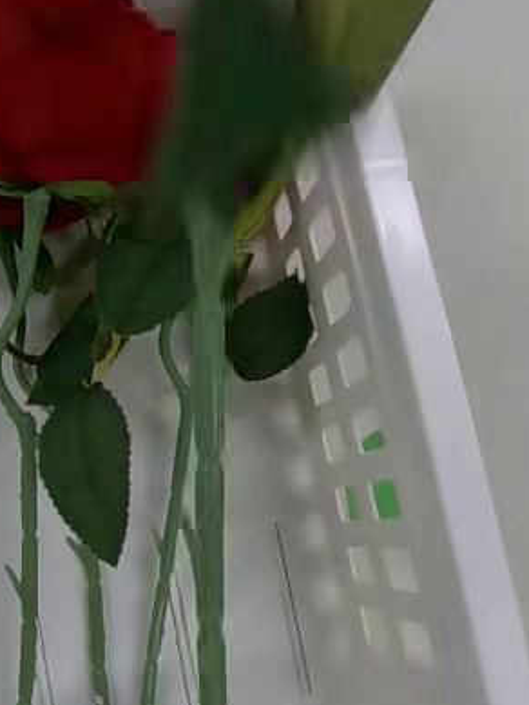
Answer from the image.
Is the spot at (82, 265) at a shallower depth than the shallow white slotted plastic tray located at (452, 560)? Reply YES or NO.

NO

Let me know the depth of the spot at (457, 245).

about 0.353 m

From where this photo was taken, how far away is the spot at (31, 173)?

about 0.220 m

